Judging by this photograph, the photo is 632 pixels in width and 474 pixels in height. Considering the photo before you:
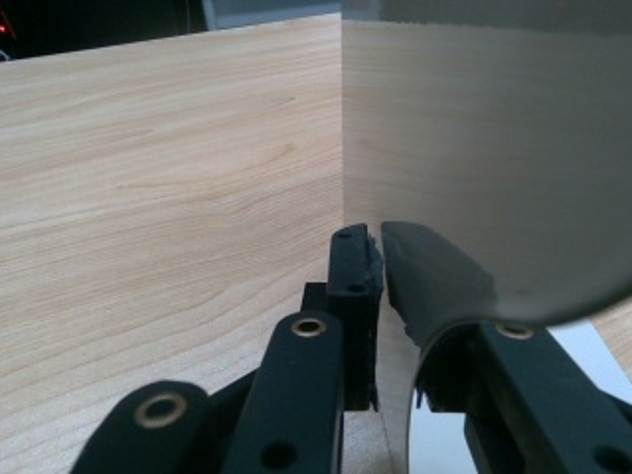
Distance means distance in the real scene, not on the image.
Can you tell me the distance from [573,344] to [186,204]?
0.182 meters

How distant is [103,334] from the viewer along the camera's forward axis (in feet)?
0.540

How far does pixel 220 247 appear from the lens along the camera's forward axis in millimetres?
196

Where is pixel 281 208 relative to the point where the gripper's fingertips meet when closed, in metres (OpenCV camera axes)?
(-0.034, -0.022, 0.103)

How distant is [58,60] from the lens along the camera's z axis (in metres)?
0.374

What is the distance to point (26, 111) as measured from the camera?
30.3 centimetres

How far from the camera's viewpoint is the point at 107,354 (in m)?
0.158

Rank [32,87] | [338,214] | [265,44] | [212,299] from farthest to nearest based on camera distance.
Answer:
1. [265,44]
2. [32,87]
3. [338,214]
4. [212,299]

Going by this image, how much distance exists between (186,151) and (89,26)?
4.989 feet

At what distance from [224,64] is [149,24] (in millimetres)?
1276

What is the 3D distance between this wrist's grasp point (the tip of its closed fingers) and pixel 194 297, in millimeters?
93

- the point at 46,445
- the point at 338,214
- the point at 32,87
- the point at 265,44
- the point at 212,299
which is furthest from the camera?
the point at 265,44

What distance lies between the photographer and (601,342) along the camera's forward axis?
0.487ft

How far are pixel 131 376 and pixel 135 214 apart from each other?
0.301 ft

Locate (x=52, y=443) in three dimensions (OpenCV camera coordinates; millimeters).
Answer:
(-80, 63, 135)

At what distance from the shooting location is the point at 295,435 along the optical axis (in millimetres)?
51

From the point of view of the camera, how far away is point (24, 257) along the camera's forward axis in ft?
0.647

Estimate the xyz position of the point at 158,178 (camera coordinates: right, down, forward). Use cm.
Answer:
(-8.5, -3.2, 23.9)

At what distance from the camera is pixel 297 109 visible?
29.3 cm

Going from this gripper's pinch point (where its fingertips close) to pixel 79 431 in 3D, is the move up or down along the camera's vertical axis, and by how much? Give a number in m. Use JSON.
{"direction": "down", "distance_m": 0.053}

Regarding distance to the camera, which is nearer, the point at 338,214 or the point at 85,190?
the point at 338,214

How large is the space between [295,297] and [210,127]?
153 millimetres

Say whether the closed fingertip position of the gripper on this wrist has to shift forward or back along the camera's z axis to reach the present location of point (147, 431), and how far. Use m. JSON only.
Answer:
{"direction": "back", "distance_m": 0.058}

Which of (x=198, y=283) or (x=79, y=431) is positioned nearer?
(x=79, y=431)

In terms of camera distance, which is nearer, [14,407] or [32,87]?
[14,407]

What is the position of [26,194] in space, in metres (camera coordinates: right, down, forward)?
(-0.151, -0.022, 0.233)

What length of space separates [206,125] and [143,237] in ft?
0.348
